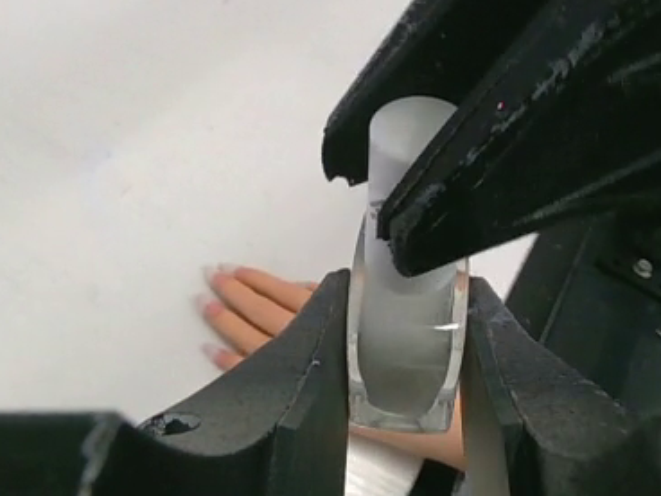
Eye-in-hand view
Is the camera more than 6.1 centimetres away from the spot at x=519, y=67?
Yep
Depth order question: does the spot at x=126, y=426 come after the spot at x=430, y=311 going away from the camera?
Nope
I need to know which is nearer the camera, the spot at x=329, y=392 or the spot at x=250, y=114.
The spot at x=329, y=392
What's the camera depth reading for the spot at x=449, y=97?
11.0 centimetres
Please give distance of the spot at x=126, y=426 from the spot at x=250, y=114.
54.5 centimetres
